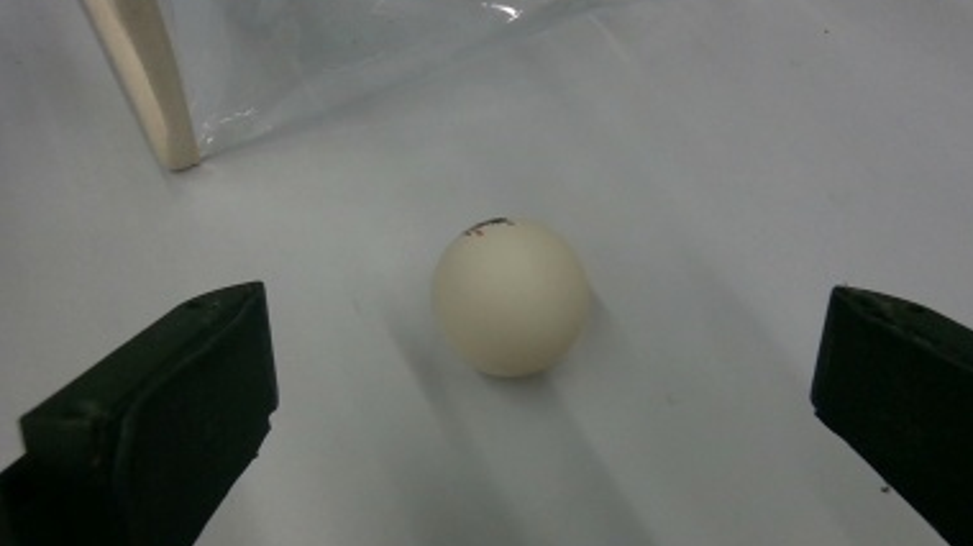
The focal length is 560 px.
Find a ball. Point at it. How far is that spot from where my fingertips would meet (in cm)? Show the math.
Where the fingertips would meet: pixel (539, 301), depth ≈ 11.2 cm
Ball: pixel (510, 298), depth ≈ 12.5 cm
Forward = object depth − fingertip depth = 12.5 − 11.2 = 1.3 cm
Right of the fingertips ≈ -0.5 cm
Down from the fingertips ≈ 0.0 cm
Total distance = √(forward² + right² + down²) = √(1.3² + (-0.5)² + 0.0²) = 1.4 cm
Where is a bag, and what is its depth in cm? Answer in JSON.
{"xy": [339, 39], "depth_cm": 20.8}
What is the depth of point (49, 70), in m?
0.195
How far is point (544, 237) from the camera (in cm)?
13.2
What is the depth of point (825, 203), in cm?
18.4
